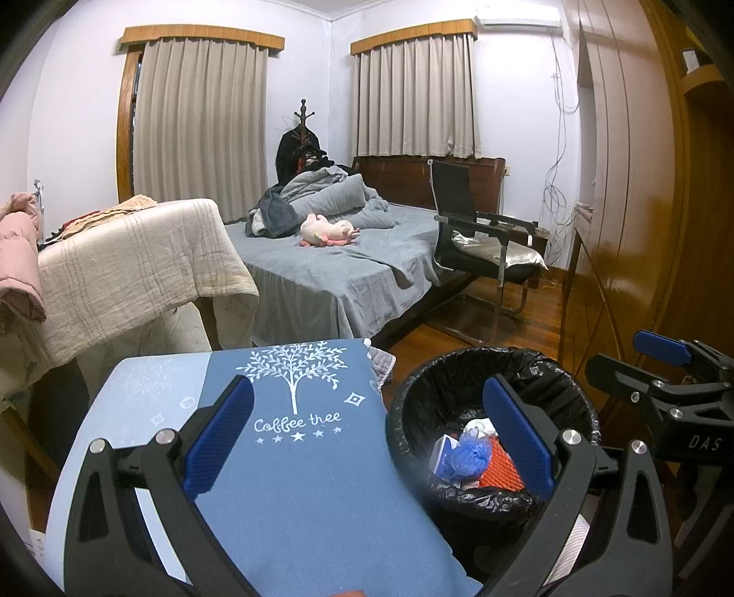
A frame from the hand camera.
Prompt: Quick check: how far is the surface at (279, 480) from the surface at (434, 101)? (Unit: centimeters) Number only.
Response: 304

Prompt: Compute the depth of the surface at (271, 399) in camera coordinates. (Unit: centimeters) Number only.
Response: 42

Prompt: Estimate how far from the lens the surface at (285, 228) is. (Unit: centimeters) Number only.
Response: 168

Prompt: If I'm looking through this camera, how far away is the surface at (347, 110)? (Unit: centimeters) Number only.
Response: 293

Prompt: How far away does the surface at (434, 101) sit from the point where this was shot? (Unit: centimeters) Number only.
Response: 224

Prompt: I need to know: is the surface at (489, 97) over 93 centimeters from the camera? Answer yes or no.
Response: Yes.

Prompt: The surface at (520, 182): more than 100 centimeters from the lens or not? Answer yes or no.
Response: Yes.

